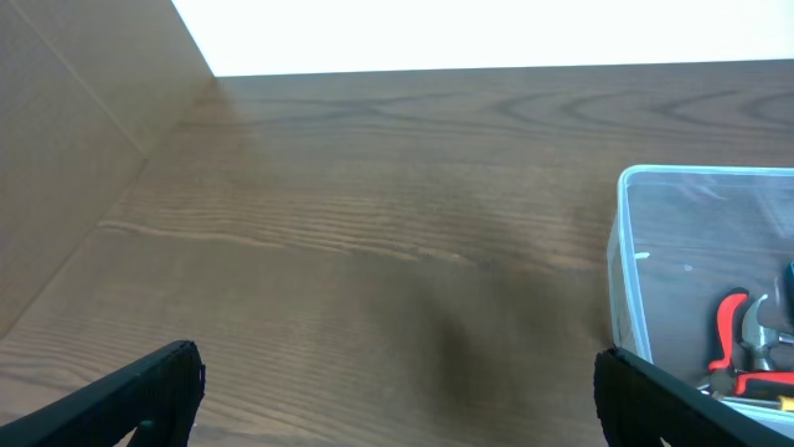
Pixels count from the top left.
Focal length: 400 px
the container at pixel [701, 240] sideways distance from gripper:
Right by 287 mm.
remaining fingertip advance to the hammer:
167 mm.
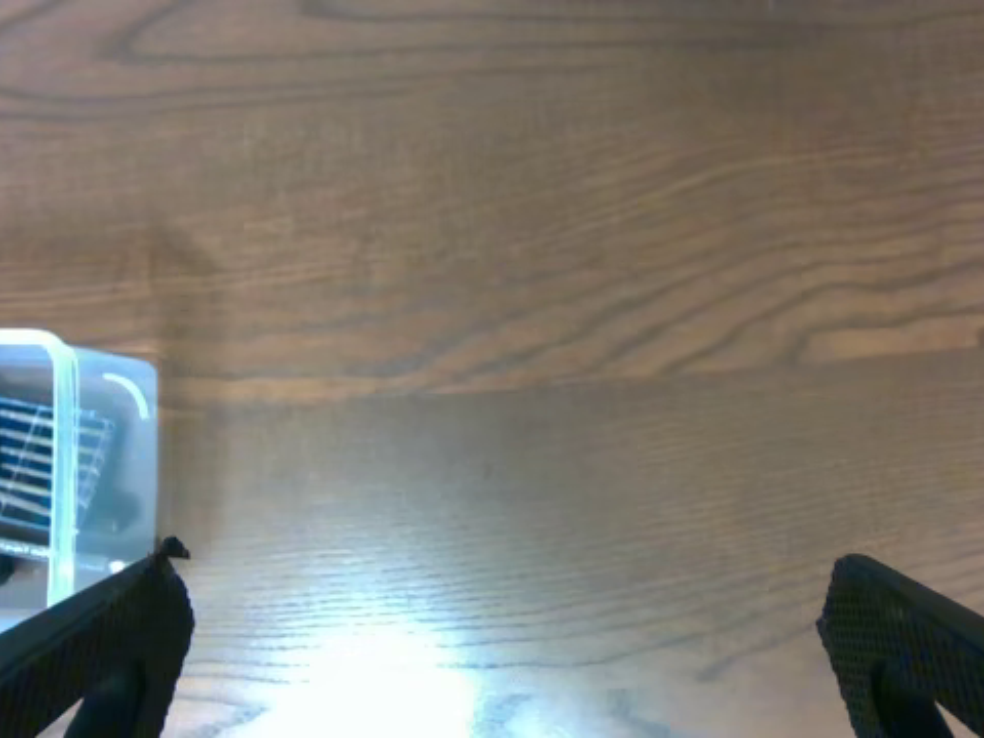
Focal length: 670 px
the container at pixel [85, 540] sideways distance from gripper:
Left by 225 mm.
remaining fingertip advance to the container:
210 mm.
